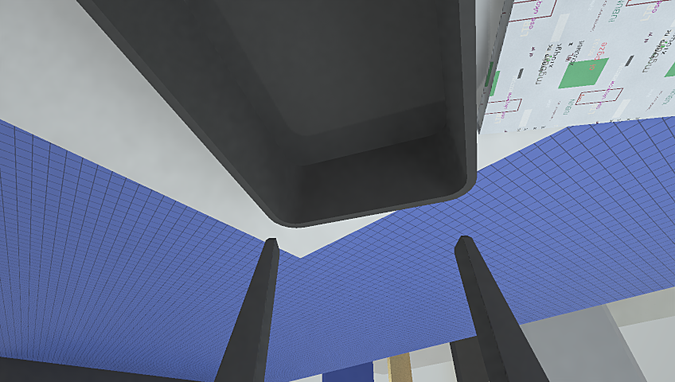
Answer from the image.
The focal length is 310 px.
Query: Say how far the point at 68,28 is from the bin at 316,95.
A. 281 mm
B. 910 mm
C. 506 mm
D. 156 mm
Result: D
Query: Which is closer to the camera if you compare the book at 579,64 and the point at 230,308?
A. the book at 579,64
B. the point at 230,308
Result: A
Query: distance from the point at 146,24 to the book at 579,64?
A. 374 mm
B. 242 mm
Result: B
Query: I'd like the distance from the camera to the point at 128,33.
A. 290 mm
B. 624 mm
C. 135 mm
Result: C
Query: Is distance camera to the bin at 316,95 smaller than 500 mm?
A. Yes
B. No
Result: A
